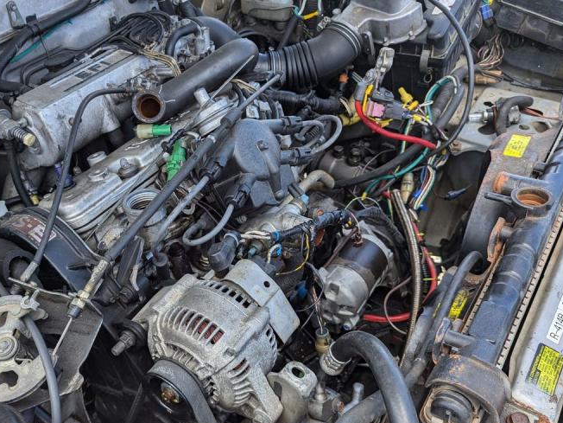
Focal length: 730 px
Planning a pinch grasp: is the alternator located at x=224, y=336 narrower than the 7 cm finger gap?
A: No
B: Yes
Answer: A
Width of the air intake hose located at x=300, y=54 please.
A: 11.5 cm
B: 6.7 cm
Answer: B
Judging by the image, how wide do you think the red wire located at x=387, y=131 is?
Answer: 1.0 cm
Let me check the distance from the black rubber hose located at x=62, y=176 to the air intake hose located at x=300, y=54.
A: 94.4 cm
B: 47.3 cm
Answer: B
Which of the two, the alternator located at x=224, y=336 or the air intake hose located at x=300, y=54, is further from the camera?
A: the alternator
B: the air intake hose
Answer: B
